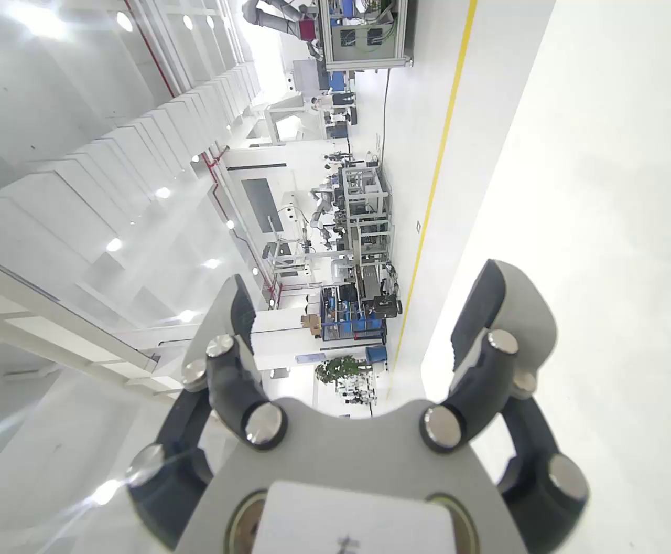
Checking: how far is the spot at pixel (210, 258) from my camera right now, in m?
5.686 metres
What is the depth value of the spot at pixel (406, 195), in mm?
3228 millimetres
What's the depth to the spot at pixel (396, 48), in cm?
238.7 centimetres
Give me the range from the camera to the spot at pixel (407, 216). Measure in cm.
321.4 centimetres
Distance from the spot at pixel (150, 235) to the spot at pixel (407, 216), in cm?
454.9 centimetres
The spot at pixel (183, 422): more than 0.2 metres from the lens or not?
nope
